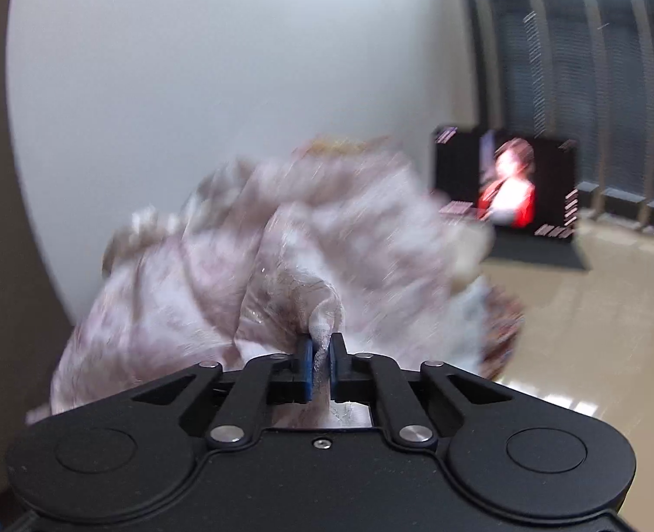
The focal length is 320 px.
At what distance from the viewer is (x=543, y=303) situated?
13.57 inches

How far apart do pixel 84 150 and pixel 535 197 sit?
65.4 cm

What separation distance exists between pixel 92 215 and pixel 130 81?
0.118 m

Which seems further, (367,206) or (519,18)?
(519,18)

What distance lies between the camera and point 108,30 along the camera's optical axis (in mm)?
164

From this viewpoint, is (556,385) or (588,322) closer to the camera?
(556,385)

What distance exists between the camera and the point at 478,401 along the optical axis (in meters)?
0.070

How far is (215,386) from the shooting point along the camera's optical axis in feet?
0.255

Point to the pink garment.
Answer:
(283, 257)

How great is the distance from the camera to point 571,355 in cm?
26.0

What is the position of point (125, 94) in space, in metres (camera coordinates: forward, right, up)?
(0.201, -0.167, 0.142)

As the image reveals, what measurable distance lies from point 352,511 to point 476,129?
0.638 m

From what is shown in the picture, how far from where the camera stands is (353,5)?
371mm

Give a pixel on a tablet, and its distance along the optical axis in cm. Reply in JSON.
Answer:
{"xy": [508, 183], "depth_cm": 51.7}

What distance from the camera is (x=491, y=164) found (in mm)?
526

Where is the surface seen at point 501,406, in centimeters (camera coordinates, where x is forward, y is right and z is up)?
(6.0, 3.9, -3.2)

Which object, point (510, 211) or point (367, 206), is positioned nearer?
point (367, 206)

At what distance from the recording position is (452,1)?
22.75 inches

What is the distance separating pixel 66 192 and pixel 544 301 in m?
0.524
